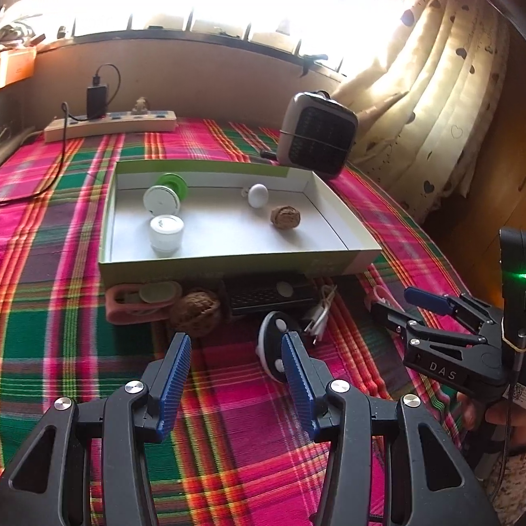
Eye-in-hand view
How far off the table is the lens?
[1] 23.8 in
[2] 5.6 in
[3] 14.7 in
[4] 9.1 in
2
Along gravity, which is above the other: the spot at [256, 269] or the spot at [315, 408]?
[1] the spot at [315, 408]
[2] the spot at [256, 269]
1
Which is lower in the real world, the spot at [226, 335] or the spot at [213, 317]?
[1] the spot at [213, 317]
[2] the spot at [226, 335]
2
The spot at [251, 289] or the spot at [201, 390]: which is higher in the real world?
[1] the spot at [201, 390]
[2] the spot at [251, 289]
2
